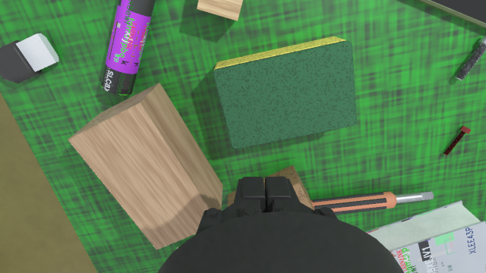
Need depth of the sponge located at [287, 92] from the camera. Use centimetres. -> about 19.6 cm
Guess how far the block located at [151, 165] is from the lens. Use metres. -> about 0.195 m
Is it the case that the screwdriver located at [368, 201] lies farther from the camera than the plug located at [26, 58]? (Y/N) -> Y
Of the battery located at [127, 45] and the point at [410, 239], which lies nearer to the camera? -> the battery located at [127, 45]
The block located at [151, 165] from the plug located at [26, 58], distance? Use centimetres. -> about 11.5 cm
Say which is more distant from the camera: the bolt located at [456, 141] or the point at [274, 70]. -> the bolt located at [456, 141]
